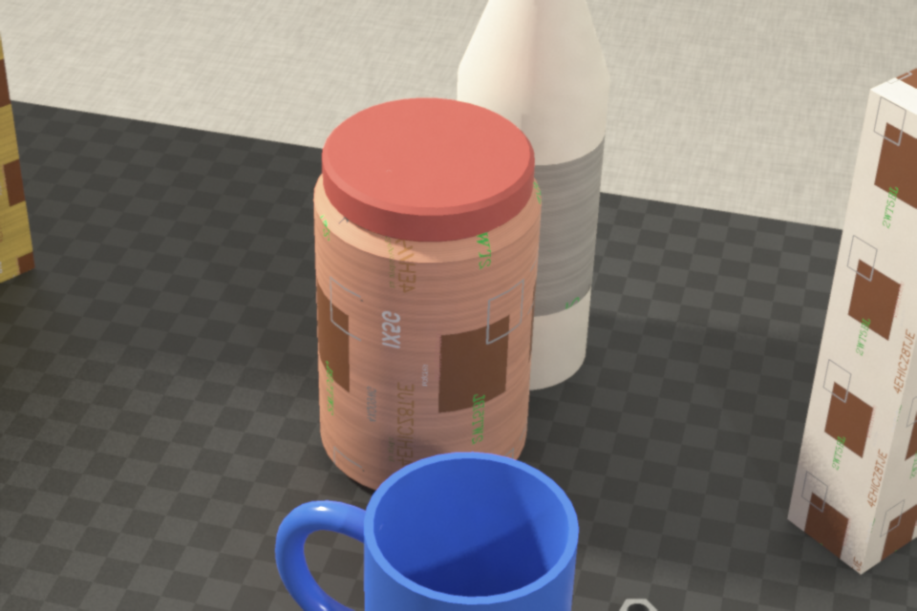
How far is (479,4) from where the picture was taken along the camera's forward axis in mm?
2911

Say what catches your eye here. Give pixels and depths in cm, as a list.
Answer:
- mug (447, 539): 62.7 cm

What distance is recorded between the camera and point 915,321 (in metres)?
0.611

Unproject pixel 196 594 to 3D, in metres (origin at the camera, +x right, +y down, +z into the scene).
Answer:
(-0.098, 0.108, 0.669)

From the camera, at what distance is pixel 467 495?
2.019 ft

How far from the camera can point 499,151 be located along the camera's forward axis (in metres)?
0.656

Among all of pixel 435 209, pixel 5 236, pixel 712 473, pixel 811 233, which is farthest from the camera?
pixel 811 233

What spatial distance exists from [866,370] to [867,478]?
4.6cm

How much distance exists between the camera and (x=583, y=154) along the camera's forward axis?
70.2 centimetres

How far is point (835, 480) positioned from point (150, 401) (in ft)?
0.934

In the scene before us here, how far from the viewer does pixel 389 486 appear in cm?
59.3

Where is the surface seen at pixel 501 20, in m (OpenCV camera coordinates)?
(0.016, -0.108, 0.678)

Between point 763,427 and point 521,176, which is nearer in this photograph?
point 521,176

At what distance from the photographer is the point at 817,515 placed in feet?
2.271

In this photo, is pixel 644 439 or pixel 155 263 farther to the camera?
pixel 155 263

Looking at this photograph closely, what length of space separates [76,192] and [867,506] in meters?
0.420

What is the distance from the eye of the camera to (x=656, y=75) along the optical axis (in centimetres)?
274.3
